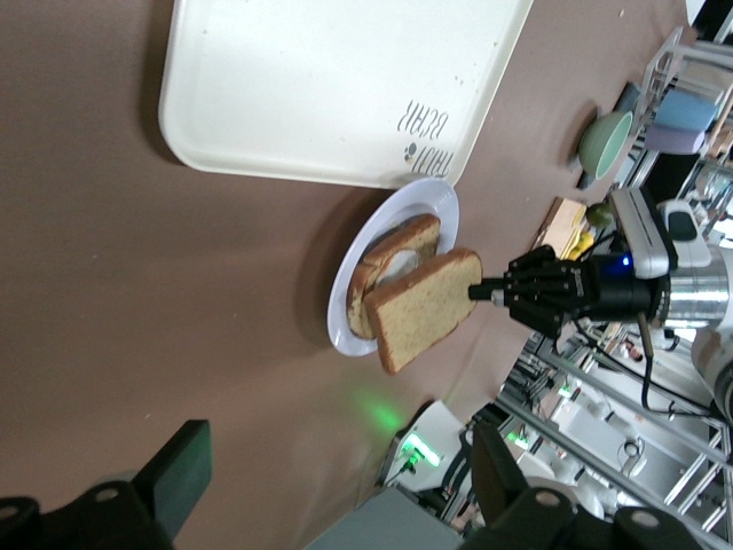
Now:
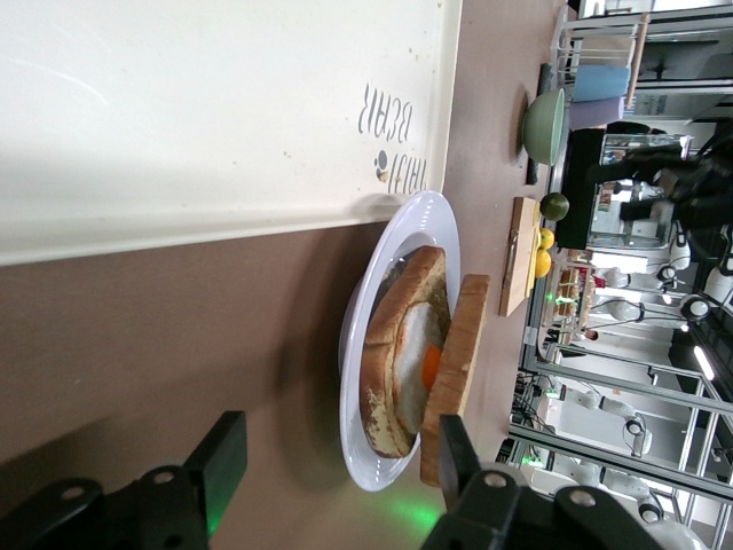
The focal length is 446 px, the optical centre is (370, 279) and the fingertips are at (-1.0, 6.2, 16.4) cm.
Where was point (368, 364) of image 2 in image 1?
[359, 273]
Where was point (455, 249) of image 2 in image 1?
[454, 223]
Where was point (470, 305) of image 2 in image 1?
[442, 259]
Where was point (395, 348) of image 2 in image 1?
[380, 270]
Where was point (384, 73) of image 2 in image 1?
[427, 93]
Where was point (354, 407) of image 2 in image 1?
[341, 294]
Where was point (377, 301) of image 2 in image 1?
[380, 239]
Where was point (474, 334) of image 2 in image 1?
[431, 272]
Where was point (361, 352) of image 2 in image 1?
[355, 264]
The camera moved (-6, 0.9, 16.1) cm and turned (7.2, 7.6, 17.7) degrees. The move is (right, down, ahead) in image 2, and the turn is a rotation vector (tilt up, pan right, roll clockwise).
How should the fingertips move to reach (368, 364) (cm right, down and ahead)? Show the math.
Same point in image 1: (359, 273)
Lens distortion: small
With the camera's turn undone = (359, 273) rotated by (-7.2, -7.6, -17.7) degrees = (307, 342)
Disparity in x = 307 - 368 = -61 px
Pixels from centre = 307 - 370 = -63 px
Depth = (focal length × move right - pixels from centre × move ahead) / disparity = (446 × (-6) - (-63) × 16.1) / (-61) = (-2676 - (-1014.3)) / (-61) = -1661.7 / (-61) = 27.2 cm
Right of the camera = (x - centre x) × depth / focal length = (368 - 370) × 27.2 / 446 = -0.1 cm
Down from the camera = (y - centre y) × depth / focal length = (364 - 279) × 27.2 / 446 = 5.2 cm
From the fingertips = (right, down, depth) - fingertips = (-0.1, 5.2, 27.2) - (-1.0, 6.2, 16.4) = (0.9, -1.0, 10.8) cm
Would the fingertips close on that exact spot? no
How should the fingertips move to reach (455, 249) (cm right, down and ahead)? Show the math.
Same point in image 1: (454, 223)
Lens distortion: small
With the camera's turn undone = (454, 223) rotated by (-7.2, -7.6, -17.7) degrees = (382, 266)
Disparity in x = 382 - 455 = -73 px
Pixels from centre = 382 - 370 = 12 px
Depth = (focal length × move right - pixels from centre × move ahead) / disparity = (446 × (-6) - 12 × 16.1) / (-73) = (-2676 - 193.2) / (-73) = -2869.2 / (-73) = 39.3 cm
Right of the camera = (x - centre x) × depth / focal length = (455 - 370) × 39.3 / 446 = 7.5 cm
Down from the camera = (y - centre y) × depth / focal length = (249 - 279) × 39.3 / 446 = -2.6 cm
From the fingertips = (right, down, depth) - fingertips = (7.5, -2.6, 39.3) - (-1.0, 6.2, 16.4) = (8.5, -8.8, 22.9) cm
Would the fingertips close on that exact spot? no
